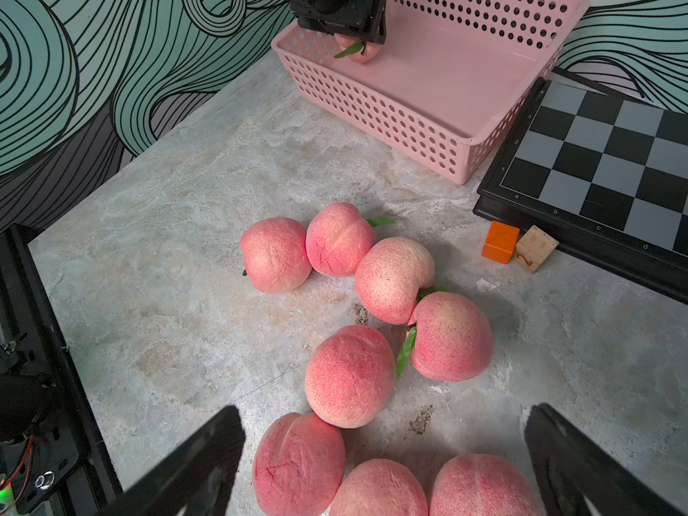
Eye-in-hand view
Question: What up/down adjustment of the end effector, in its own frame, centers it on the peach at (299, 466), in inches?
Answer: Go 5.4 inches down.

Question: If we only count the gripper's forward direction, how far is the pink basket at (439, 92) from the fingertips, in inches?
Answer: Still 16.0 inches.

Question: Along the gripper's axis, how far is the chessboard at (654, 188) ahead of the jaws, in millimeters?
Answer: About 223 millimeters.

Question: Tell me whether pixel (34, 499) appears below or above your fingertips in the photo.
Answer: Pixel (34, 499) appears below the fingertips in the photo.

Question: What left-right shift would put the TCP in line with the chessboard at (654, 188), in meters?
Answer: I'd say 0.268 meters right.

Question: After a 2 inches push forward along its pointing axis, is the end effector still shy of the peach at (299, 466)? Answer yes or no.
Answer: Yes.

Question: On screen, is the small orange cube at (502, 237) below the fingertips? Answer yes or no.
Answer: No.

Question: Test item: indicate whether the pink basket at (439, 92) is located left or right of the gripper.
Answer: Looks like right.

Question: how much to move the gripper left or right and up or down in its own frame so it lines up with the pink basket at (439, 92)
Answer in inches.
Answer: Move 3.2 inches right and 3.8 inches up.

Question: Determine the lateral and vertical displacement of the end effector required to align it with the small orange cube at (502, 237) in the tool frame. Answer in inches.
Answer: Shift 4.9 inches right and 1.2 inches down.

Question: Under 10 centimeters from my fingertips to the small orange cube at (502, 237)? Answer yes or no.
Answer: No.

